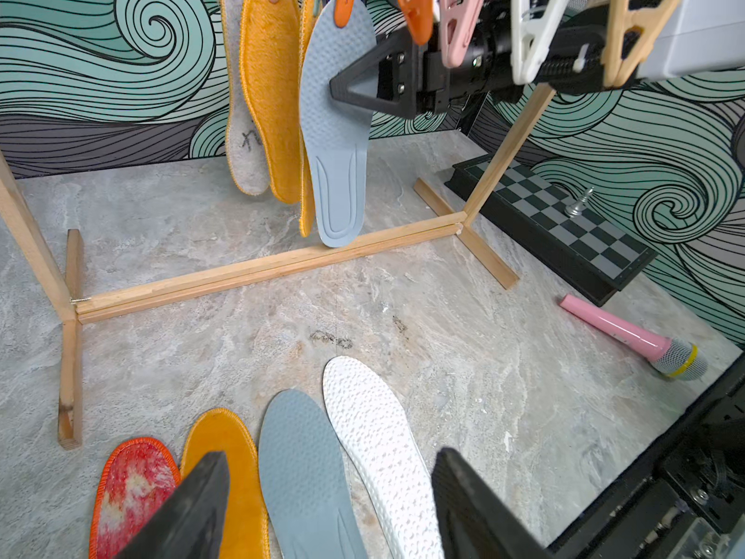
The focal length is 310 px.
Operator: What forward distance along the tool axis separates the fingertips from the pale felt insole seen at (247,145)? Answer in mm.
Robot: 356 mm
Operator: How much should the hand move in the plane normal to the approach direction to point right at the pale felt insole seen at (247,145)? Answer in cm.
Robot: left by 10.1 cm, up by 5.8 cm
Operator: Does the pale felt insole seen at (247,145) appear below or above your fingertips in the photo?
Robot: above
